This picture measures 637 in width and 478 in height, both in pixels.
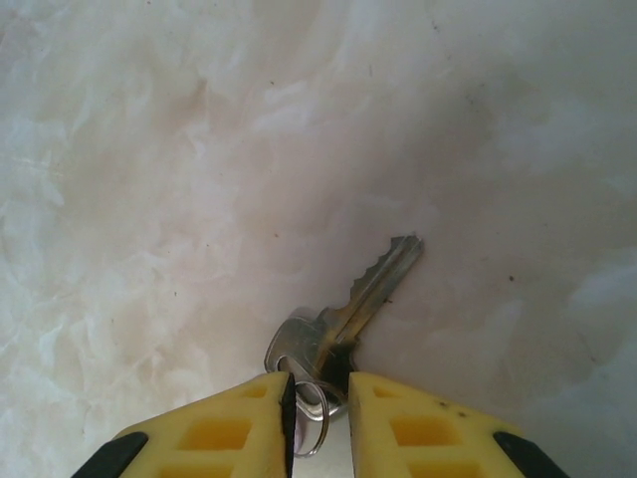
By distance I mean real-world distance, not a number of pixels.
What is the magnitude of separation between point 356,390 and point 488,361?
2.8 cm

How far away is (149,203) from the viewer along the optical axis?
0.131 metres

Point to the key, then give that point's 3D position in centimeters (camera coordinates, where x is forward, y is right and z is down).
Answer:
(363, 294), at (9.3, 1.1, 1.2)

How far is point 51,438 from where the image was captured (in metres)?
0.163

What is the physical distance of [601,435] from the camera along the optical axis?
70 mm

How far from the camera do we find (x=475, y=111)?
0.264 feet

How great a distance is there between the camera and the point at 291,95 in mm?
103

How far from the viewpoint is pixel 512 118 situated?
0.253ft

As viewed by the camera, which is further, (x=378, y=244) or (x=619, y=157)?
(x=378, y=244)

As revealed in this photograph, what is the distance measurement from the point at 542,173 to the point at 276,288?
2.66 inches

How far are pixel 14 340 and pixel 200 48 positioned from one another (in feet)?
0.521

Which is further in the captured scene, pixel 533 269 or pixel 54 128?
pixel 54 128

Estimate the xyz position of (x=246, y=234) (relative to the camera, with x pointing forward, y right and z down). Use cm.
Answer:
(11.0, -2.0, -0.2)

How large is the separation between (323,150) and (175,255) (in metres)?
0.060

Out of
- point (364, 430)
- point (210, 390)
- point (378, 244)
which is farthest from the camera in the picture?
point (210, 390)

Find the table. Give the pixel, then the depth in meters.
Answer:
(149, 148), 0.130 meters

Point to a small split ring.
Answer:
(318, 417)

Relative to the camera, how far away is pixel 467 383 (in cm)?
8.2

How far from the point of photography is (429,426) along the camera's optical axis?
0.071 metres

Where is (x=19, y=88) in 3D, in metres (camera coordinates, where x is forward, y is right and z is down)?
(0.174, -0.134, -0.070)
